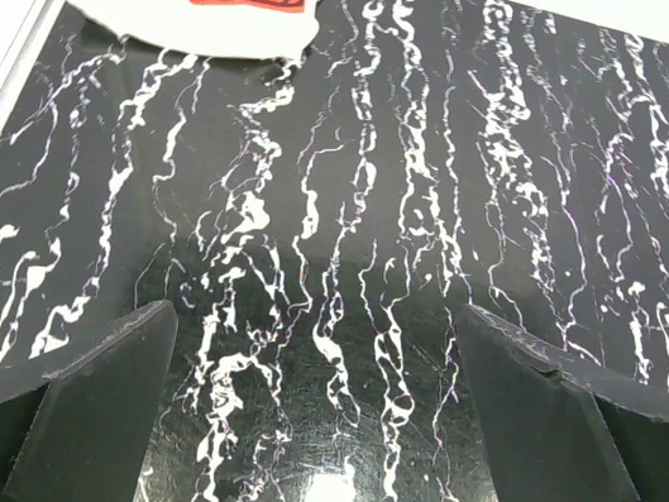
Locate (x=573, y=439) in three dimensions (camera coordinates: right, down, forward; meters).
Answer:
(0.041, 0.032, 0.084)

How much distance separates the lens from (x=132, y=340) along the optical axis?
4.59 inches

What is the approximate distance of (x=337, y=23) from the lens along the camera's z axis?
1.932 ft

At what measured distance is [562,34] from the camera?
2.231 ft

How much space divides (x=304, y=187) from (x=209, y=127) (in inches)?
4.43

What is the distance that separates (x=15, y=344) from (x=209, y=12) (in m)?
0.373

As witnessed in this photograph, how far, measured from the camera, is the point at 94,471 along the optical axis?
98mm

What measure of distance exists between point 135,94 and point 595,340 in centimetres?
51.0

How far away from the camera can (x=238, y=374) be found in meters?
0.390

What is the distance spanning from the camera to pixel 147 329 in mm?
126

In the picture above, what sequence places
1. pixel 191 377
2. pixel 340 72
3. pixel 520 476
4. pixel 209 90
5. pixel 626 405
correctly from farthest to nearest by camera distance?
pixel 340 72 → pixel 209 90 → pixel 191 377 → pixel 520 476 → pixel 626 405

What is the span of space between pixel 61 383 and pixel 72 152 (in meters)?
0.416

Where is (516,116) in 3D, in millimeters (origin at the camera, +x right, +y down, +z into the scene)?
(216, -159, 589)

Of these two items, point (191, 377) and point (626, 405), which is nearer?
point (626, 405)

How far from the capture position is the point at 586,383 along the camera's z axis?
0.291 feet

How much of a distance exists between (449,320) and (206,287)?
219 mm

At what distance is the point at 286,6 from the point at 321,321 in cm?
34.0

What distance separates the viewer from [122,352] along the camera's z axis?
0.363 ft

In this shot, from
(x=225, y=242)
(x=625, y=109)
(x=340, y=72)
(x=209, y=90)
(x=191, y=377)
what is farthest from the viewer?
(x=625, y=109)

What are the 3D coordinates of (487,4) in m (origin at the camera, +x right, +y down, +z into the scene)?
(0.207, -0.334, 0.672)

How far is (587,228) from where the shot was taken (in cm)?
54.0

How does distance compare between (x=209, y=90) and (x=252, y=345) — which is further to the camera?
(x=209, y=90)

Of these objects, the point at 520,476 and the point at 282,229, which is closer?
the point at 520,476
